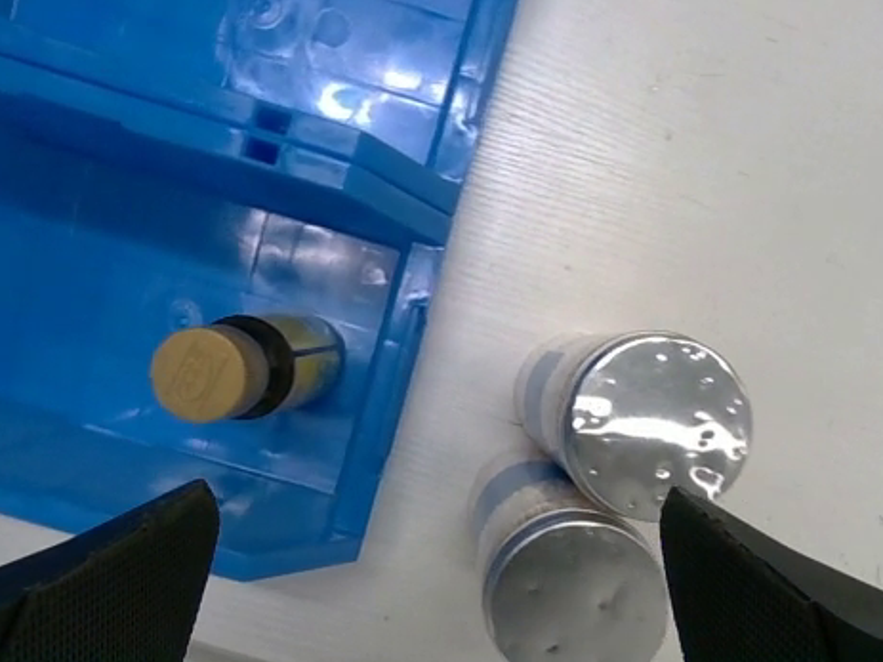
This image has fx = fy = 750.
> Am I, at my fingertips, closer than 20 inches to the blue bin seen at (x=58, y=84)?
yep
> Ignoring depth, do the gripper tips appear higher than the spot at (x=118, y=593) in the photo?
yep
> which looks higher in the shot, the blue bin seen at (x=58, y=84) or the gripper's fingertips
the blue bin seen at (x=58, y=84)
